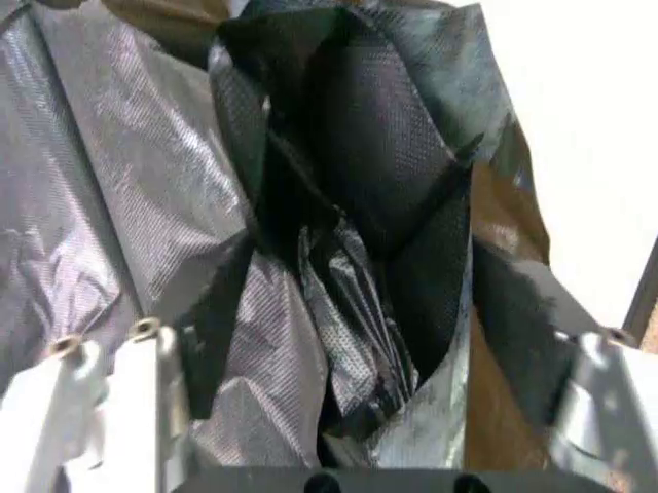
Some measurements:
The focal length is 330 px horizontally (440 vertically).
Query: Find the depth of pixel (619, 124). (Unit: cm) Number only.
Result: 55.9
Query: Check whether pixel (43, 219) lies at a greater depth than pixel (616, 44). Answer yes or no.
Result: no
Query: what depth is pixel (8, 328) at
(Unit: cm) Number only.
Result: 17.1
Query: Between pixel (540, 122) and pixel (129, 283), which is at greater depth?
Result: pixel (540, 122)
